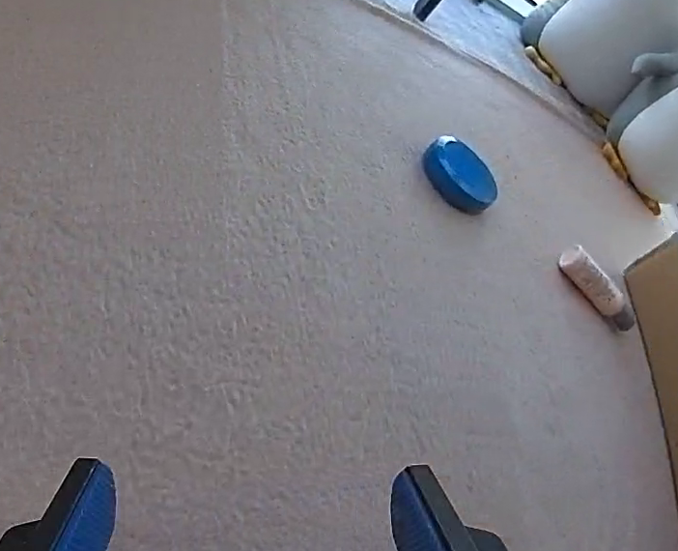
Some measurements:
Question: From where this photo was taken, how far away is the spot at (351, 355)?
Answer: approximately 23.6 cm

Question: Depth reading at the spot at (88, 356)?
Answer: approximately 17.2 cm

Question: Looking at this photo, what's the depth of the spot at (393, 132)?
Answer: approximately 34.4 cm

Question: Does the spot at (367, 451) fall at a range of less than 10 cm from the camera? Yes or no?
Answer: no

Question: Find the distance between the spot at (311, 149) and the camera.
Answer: approximately 29.0 cm

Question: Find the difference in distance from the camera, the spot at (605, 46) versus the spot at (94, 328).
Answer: approximately 38.8 cm

